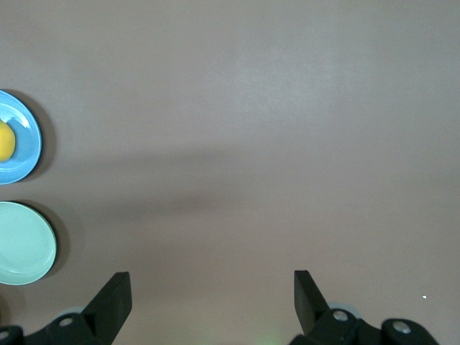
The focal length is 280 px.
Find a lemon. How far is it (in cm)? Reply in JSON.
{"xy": [4, 141], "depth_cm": 54.7}
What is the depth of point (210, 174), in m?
0.603
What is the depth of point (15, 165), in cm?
59.0
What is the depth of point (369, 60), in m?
0.552
